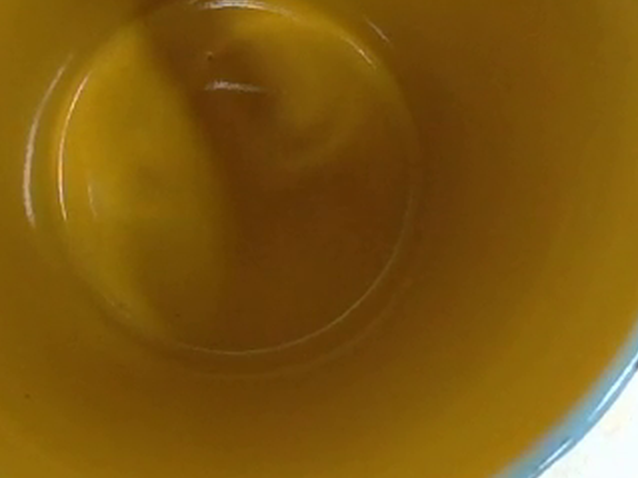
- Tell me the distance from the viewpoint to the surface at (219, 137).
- 13.5 centimetres
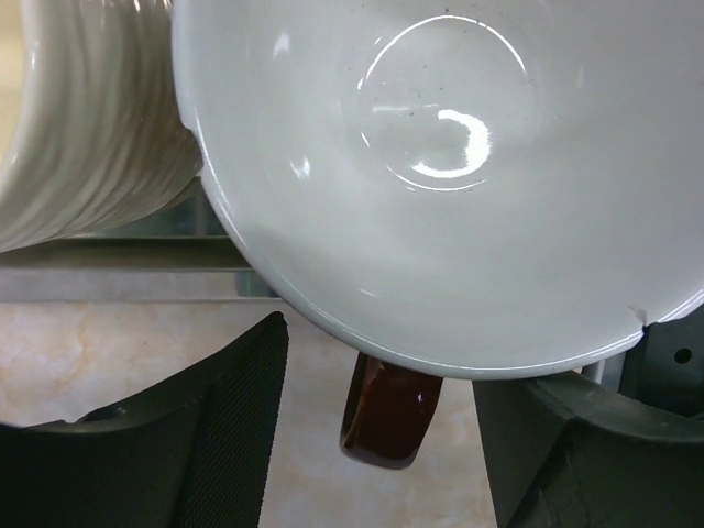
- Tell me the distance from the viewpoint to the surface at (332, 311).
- 9.0 centimetres
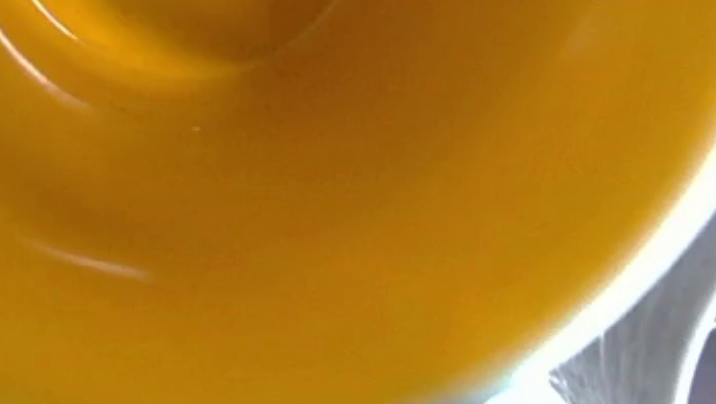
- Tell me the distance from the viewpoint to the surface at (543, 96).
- 8.9 centimetres
